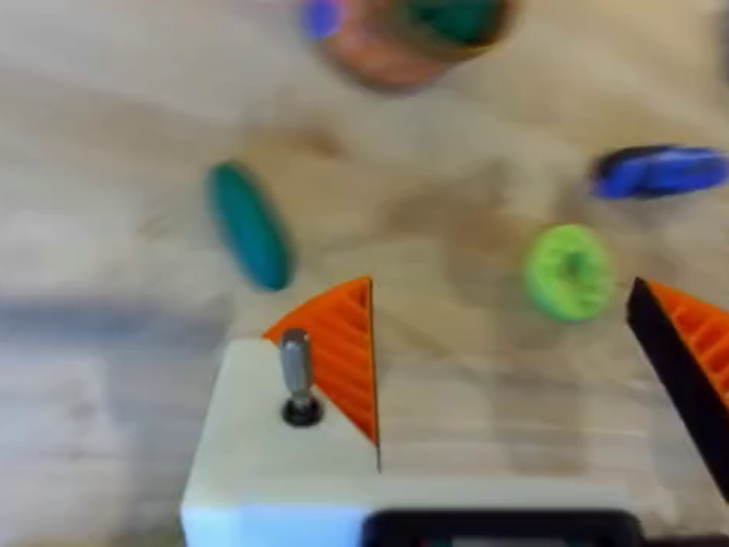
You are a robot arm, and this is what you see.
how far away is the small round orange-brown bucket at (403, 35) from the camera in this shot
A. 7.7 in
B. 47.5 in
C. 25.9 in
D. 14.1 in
D. 14.1 in
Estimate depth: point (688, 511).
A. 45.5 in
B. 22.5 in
B. 22.5 in
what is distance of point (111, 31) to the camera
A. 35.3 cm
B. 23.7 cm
A. 35.3 cm
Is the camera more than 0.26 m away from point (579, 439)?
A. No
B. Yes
B. Yes
